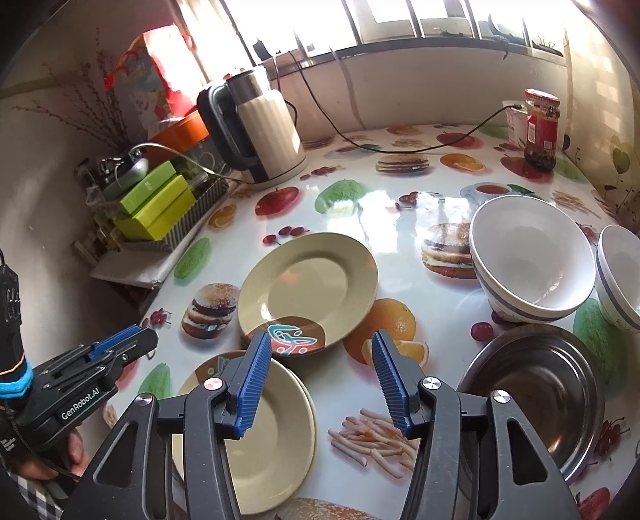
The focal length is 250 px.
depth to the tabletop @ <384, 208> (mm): 304
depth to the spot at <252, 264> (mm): 316
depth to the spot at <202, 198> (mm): 489
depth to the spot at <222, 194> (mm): 540
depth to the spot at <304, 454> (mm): 141
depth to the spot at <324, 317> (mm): 218
